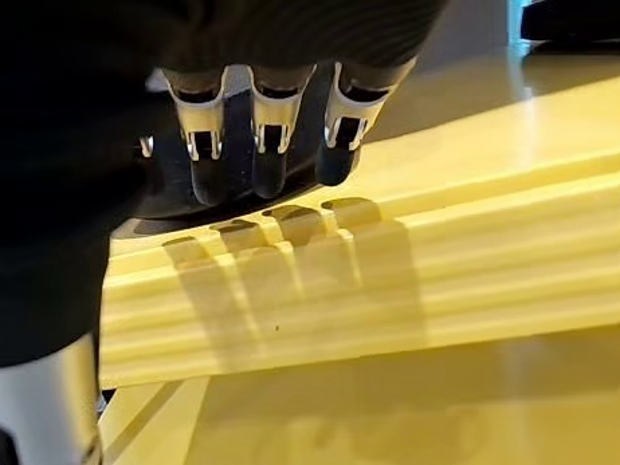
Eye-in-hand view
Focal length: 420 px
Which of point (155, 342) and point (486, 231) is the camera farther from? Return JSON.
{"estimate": "point (155, 342)"}
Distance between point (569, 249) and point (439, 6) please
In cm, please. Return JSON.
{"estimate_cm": 8.3}
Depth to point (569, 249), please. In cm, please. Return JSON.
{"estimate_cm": 12.8}
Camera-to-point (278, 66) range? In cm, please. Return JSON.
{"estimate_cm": 8.1}
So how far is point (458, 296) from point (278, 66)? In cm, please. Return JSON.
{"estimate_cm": 8.9}
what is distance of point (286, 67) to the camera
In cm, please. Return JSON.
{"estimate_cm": 8.2}
